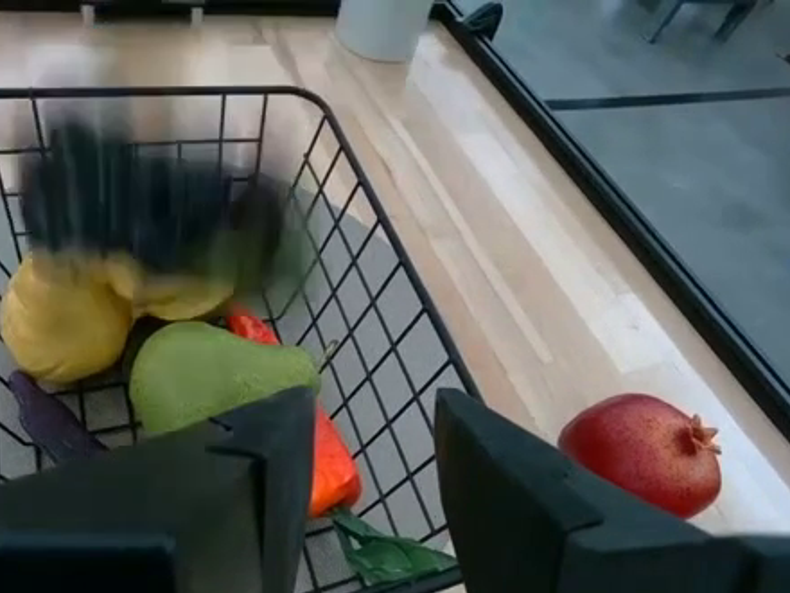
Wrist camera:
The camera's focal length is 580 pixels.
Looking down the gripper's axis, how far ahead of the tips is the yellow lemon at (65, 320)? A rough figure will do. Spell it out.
One hundred seventy-eight millimetres
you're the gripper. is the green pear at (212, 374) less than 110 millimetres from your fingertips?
No
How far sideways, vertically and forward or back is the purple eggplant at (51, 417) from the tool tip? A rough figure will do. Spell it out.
Left one hundred fifty millimetres, down ninety-six millimetres, forward one hundred sixty-three millimetres
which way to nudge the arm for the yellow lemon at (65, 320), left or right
Left
